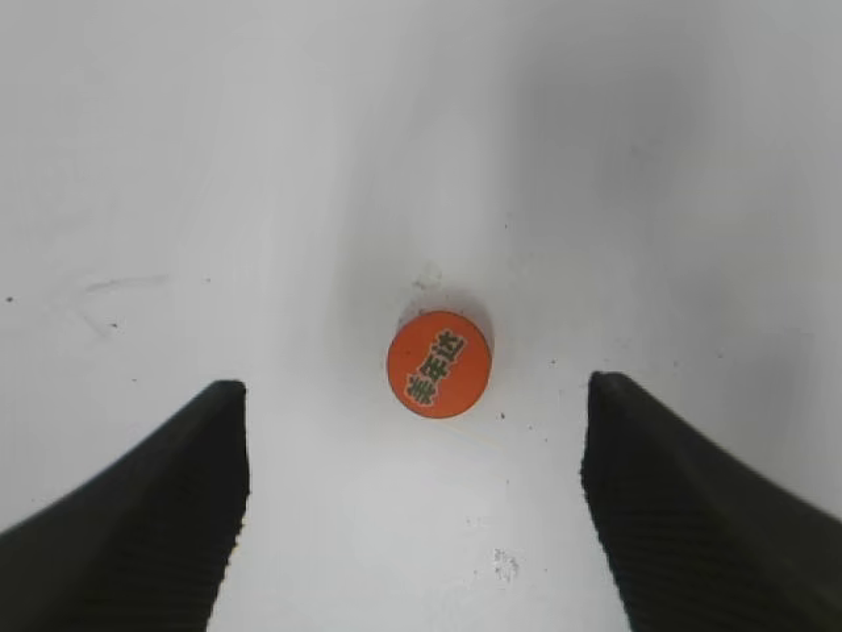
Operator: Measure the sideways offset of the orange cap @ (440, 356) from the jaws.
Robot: Right: 0.006 meters.
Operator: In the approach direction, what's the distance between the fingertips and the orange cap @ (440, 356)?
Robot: ~0.042 meters.
